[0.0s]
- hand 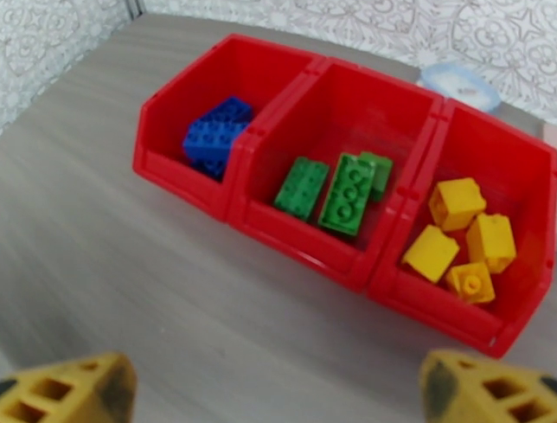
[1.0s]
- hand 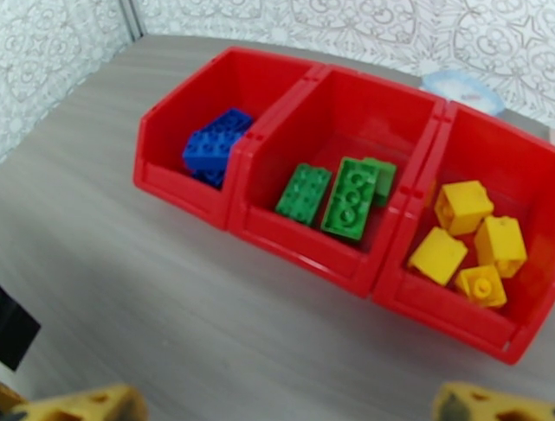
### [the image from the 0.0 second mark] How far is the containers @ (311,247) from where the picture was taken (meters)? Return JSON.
{"value_m": 0.260}

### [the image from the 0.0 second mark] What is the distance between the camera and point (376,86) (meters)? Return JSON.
{"value_m": 0.310}

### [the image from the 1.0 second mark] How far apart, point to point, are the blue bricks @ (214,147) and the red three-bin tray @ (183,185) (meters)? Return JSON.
{"value_m": 0.045}

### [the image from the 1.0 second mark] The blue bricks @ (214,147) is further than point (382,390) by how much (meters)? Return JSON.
{"value_m": 0.097}

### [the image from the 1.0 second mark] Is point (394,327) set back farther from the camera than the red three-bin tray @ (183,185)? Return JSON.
{"value": false}

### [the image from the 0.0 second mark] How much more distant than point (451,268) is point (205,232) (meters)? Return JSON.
{"value_m": 0.070}

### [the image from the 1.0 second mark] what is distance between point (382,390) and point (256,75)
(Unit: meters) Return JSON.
{"value_m": 0.327}

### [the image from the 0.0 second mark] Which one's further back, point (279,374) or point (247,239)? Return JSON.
{"value": "point (247,239)"}

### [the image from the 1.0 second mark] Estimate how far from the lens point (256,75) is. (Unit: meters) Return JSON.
{"value_m": 0.376}

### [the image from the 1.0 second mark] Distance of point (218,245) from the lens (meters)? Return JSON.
{"value_m": 0.311}

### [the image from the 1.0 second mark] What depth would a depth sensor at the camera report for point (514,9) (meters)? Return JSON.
{"value_m": 0.304}

